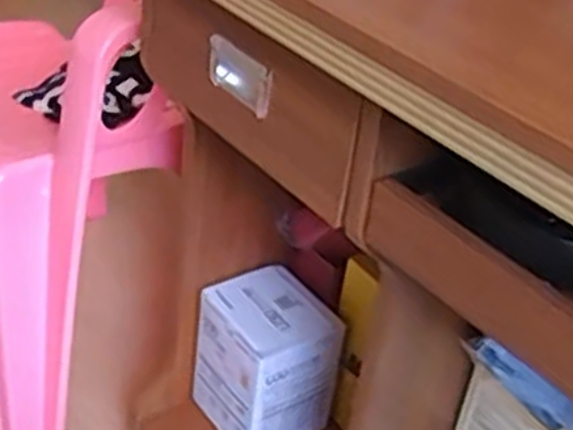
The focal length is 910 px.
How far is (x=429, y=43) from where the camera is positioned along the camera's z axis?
1.810 ft

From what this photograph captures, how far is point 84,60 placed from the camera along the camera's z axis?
0.940 meters

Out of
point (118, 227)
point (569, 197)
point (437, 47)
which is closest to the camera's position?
point (569, 197)

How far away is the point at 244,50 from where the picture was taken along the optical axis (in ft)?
2.326

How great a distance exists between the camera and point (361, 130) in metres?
0.621

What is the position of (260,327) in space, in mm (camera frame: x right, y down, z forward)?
(-29, 122, 999)

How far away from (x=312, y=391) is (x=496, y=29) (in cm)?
58.4

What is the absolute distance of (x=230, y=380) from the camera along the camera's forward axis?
103.0 cm

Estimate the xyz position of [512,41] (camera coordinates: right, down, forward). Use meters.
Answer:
(0.140, -0.108, 0.566)

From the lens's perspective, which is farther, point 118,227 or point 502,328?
point 118,227

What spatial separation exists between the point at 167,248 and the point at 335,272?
1.622 feet

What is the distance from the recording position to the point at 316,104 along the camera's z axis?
65.3 cm

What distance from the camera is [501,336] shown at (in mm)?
579

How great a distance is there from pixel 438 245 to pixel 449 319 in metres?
0.247

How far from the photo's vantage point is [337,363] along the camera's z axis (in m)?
1.064

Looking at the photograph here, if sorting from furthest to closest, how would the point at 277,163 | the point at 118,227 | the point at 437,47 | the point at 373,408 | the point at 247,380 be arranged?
1. the point at 118,227
2. the point at 247,380
3. the point at 373,408
4. the point at 277,163
5. the point at 437,47

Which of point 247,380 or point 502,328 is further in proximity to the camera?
point 247,380

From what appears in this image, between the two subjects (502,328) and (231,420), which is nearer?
(502,328)

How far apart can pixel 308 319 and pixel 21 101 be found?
18.98 inches

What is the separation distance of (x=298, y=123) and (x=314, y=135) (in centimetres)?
2.0

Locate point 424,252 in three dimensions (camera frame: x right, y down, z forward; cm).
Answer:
(9.2, 2.5, 61.7)

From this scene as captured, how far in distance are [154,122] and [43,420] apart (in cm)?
39.6

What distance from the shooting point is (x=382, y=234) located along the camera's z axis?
64.3cm
